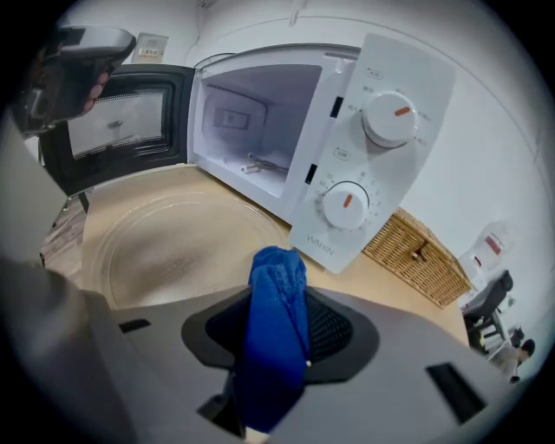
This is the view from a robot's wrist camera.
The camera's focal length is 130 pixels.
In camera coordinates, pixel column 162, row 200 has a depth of 18.4 cm.
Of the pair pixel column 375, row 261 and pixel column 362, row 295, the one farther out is pixel column 375, row 261.
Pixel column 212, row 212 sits 20.1 cm from the camera.
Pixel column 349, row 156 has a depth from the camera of 9.6 cm.
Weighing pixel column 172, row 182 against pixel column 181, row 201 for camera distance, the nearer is pixel column 181, row 201.
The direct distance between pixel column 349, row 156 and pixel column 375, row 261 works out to 21.8 cm.
